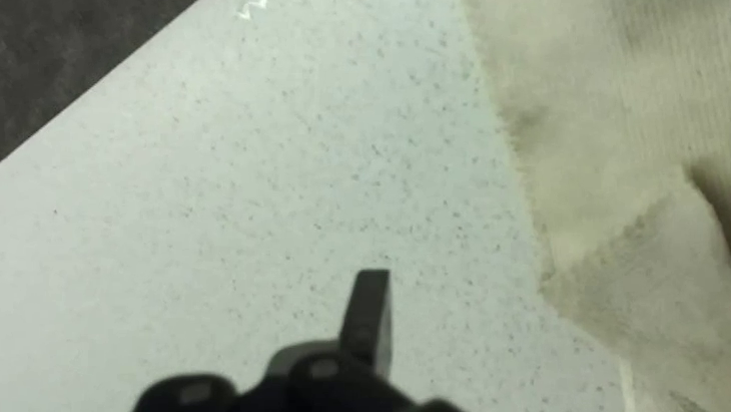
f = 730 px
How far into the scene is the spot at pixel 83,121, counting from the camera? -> 37.5 cm.
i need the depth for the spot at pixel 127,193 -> 37.6 cm.
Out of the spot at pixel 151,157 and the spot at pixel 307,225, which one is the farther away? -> The spot at pixel 151,157.
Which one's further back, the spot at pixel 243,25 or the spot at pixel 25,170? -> The spot at pixel 25,170.
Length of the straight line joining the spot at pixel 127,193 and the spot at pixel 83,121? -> 4.1 cm.
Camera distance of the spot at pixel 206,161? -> 32.7 cm.
